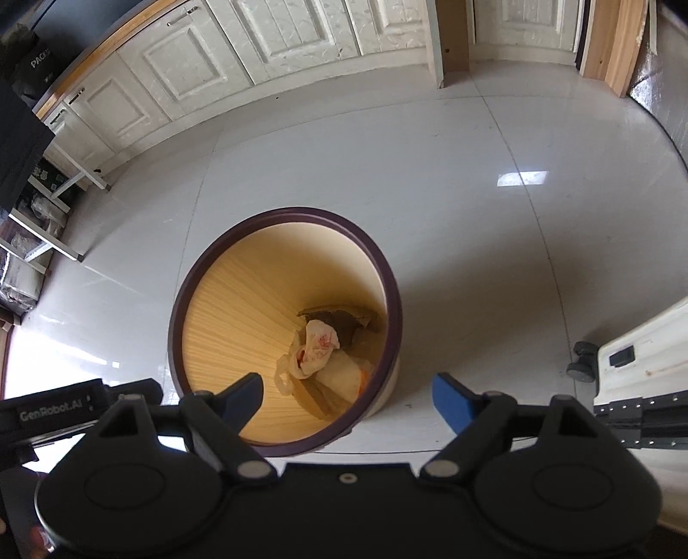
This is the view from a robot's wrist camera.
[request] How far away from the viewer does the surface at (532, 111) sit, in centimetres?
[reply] 60.4
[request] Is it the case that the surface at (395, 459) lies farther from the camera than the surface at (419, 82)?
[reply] no
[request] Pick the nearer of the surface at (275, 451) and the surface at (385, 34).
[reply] surface at (275, 451)
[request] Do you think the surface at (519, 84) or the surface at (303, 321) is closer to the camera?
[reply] surface at (303, 321)
